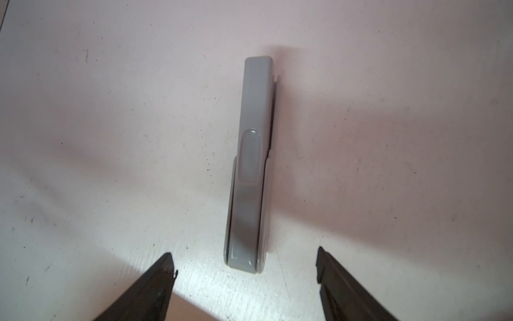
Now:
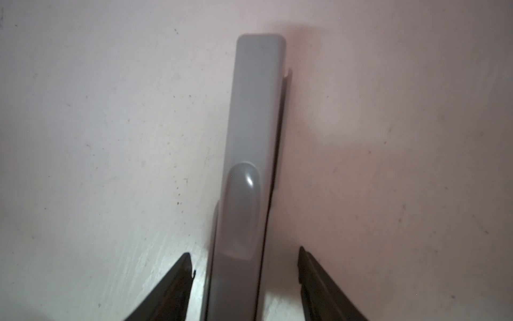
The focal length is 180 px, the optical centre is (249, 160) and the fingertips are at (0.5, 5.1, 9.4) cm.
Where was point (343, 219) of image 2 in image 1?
[320, 172]
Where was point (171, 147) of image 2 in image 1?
[202, 133]
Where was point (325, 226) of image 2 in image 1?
[308, 177]
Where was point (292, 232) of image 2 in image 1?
[286, 182]
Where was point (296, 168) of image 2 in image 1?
[286, 140]
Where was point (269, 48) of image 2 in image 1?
[264, 64]
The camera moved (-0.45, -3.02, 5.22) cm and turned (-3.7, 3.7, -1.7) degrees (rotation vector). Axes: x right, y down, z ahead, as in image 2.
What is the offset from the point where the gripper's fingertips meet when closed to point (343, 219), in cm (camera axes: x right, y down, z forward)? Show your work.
In image 1: (320, 172)
Lens distortion: small
Corrected for the turn = (320, 172) rotated by (3.7, -3.7, 1.7) degrees = (307, 162)
Parallax in y = 162 - 219 = -57 px
Pixels from centre = 162 - 160 = 2 px
Depth = (focal length × move down - pixels from centre × move ahead) / parallax = (180 × (-3.02) - 2 × 5.22) / (-57) = (-543.6 - 10.44) / (-57) = -554.04 / (-57) = 9.7 cm
Right of the camera ≈ 5.1 cm
Down from the camera ≈ 3.0 cm
From the fingertips = (right, down, depth) - fingertips = (5.1, 3.0, 9.7) - (0.5, 5.1, 9.4) = (4.6, -2.1, 0.3) cm
If I closed now, would that point be between the fingertips? maybe
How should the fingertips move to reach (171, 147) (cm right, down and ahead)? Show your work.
In image 1: (202, 133)
Lens distortion: small
Corrected for the turn = (202, 133) rotated by (3.7, -3.7, 1.7) degrees = (190, 119)
Parallax in y = 119 - 147 = -28 px
Pixels from centre = 119 - 160 = -41 px
Depth = (focal length × move down - pixels from centre × move ahead) / parallax = (180 × (-3.02) - (-41) × 5.22) / (-28) = (-543.6 - (-214.02)) / (-28) = -329.58 / (-28) = 11.8 cm
Right of the camera = (x - centre x) × depth / focal length = (171 - 249) × 11.8 / 180 = -5.1 cm
Down from the camera = (y - centre y) × depth / focal length = (147 - 160) × 11.8 / 180 = -0.9 cm
From the fingertips = (right, down, depth) - fingertips = (-5.1, -0.9, 11.8) - (0.5, 5.1, 9.4) = (-5.6, -6.0, 2.4) cm
If I closed now, would that point be between the fingertips? no
